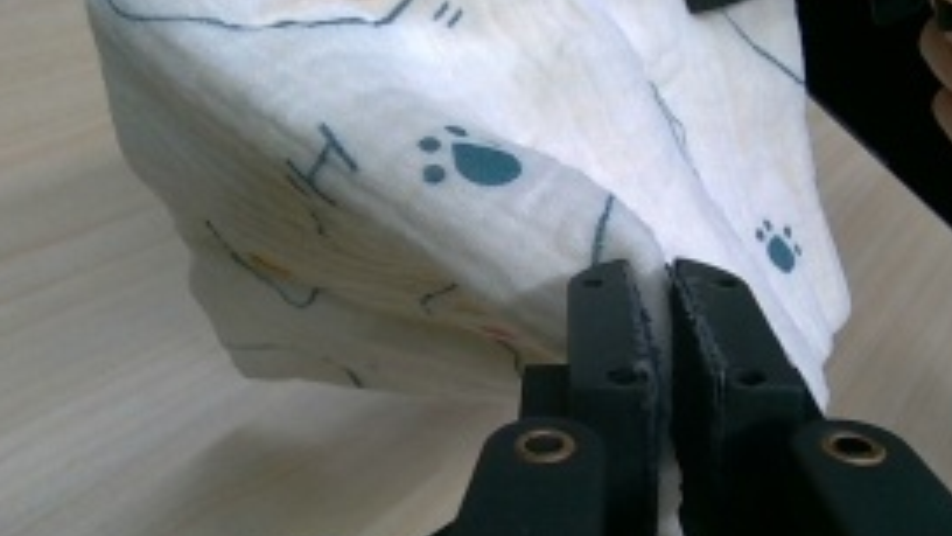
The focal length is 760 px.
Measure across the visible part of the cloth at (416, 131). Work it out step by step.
Real span ≈ 15.8 cm
Edge pixels: (117, 131), (806, 131)
Span in pixels = 806 - 117 = 689 px
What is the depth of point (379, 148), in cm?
10.0
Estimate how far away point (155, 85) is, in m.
0.11
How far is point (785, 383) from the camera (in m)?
0.08
